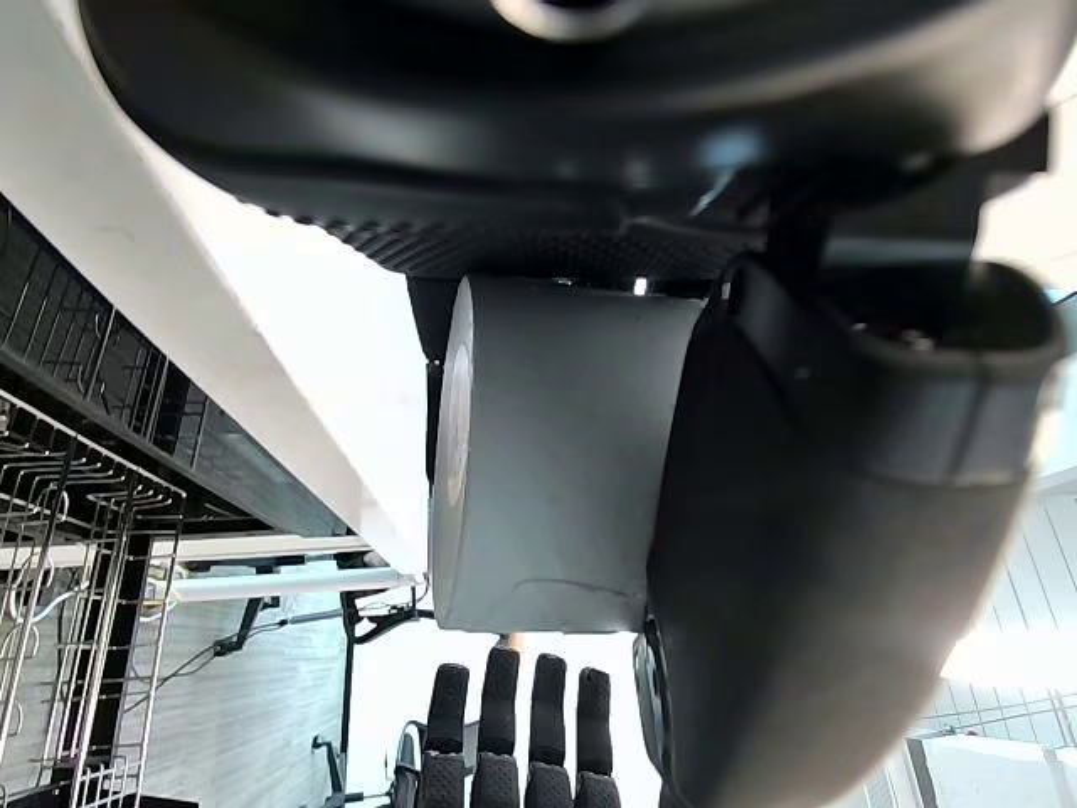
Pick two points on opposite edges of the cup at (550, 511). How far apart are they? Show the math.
Actual span ≈ 5.4 cm
Opposite edges: (535, 632), (579, 288)
Apparent span = sqrt((579 - 535)^2 + (632 - 288)^2) = 347 px
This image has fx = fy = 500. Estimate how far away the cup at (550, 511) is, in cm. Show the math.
Distance from the camera = focal length * actual span / apparent span = 500 * 5.4 / 347 = 7.8 cm
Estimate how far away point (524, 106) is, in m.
0.041
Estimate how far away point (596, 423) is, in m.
0.074
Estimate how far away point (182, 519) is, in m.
0.588
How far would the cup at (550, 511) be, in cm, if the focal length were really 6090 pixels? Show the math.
Distance from the camera = focal length * actual span / apparent span = 6090 * 5.4 / 347 = 94.8 cm
